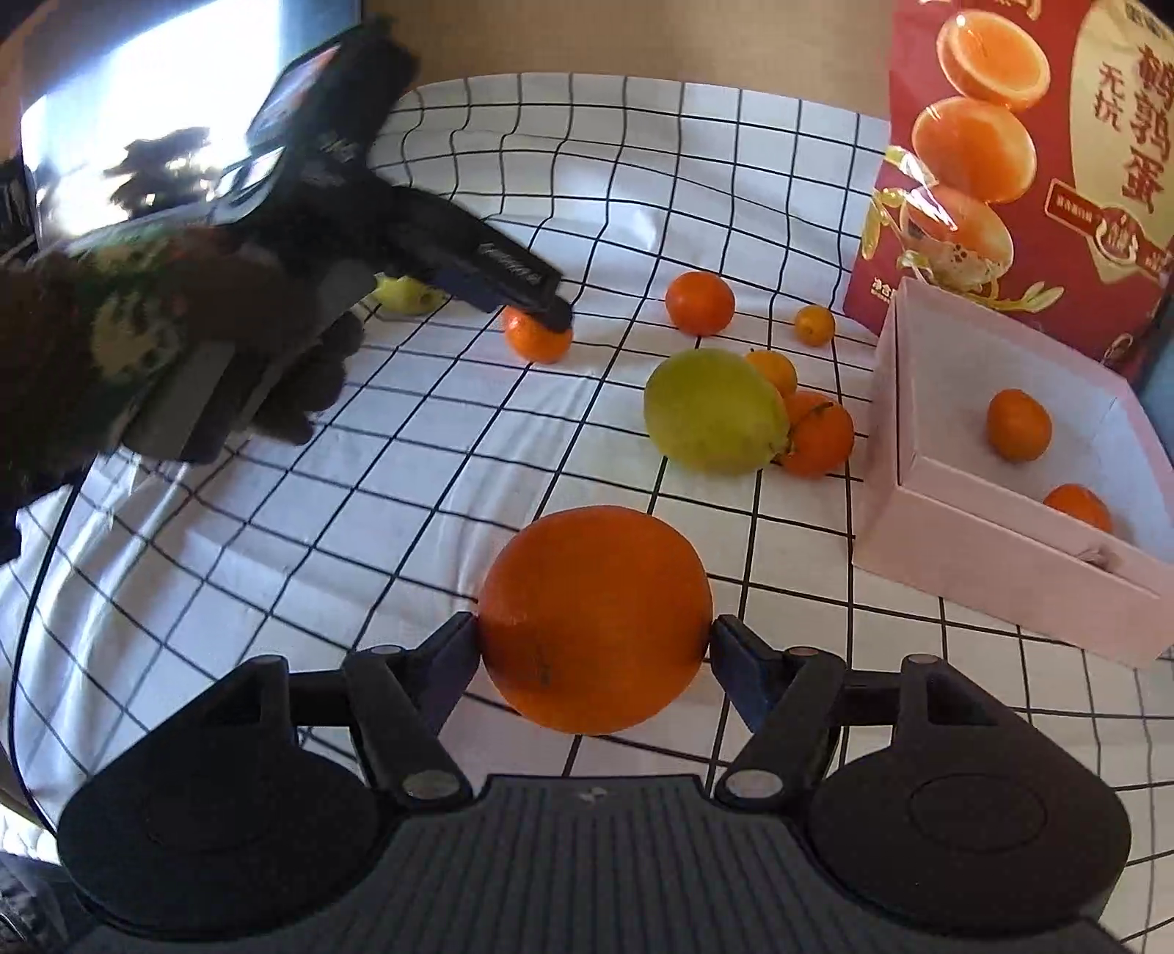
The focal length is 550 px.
In comparison to the pink box at [955, 521], how is the large orange at [596, 604] placed relative to the camera: closer or farther? Answer: closer
Going by the image alone, is the pink box at [955, 521] on the right or the left of the large orange at [596, 604]? Answer: right
With respect to the big green fruit at [715, 415], is the pink box at [955, 521] on the right or the left as seen in the photo? Answer: right
Quick one: the big green fruit at [715, 415] narrower than 48mm? Answer: No
